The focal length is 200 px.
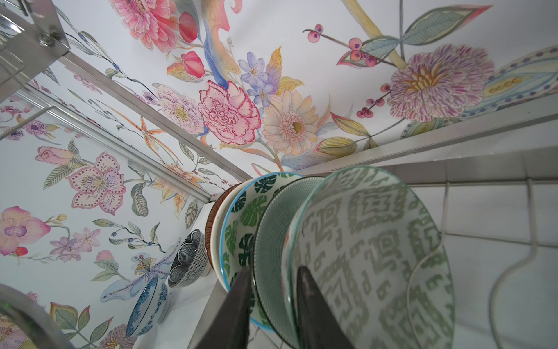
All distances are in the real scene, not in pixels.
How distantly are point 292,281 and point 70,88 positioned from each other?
683 millimetres

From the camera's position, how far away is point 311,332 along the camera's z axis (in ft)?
0.21

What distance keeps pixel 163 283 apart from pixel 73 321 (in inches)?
10.53

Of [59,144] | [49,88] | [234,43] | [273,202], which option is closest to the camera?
[273,202]

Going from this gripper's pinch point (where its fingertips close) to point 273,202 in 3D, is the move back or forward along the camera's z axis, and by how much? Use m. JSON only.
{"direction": "forward", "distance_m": 0.049}

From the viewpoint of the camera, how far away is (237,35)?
0.829ft

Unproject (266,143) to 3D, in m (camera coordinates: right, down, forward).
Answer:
(-0.010, -0.041, 0.399)

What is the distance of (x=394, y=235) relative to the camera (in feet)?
0.47

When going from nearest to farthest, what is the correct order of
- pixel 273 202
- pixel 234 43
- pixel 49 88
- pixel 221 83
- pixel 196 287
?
pixel 273 202 < pixel 234 43 < pixel 221 83 < pixel 196 287 < pixel 49 88

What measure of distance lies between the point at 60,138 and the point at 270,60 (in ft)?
2.23

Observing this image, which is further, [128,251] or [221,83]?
[128,251]

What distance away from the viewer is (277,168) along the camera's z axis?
0.45m

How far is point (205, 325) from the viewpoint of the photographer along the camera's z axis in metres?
0.24

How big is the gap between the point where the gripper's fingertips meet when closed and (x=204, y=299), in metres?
0.38

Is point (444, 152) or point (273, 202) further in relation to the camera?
point (444, 152)

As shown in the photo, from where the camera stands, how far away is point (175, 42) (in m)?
0.29

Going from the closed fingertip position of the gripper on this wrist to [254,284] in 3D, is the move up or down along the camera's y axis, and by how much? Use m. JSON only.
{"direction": "down", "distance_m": 0.021}

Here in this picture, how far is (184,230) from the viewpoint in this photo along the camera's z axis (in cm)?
72.0

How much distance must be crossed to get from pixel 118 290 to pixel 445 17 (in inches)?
34.36

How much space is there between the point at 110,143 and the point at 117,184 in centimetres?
12.4

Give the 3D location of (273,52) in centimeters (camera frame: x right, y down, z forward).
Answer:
(0.3, -13.8, 25.4)

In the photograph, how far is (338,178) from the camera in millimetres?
121

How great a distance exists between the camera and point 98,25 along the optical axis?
12.21 inches

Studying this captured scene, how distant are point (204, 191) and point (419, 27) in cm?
73.3

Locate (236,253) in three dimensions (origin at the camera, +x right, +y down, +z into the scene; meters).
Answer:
(-0.030, 0.069, 0.163)

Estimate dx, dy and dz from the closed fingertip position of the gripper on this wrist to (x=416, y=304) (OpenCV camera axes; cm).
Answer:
(9.7, 3.6, 3.4)
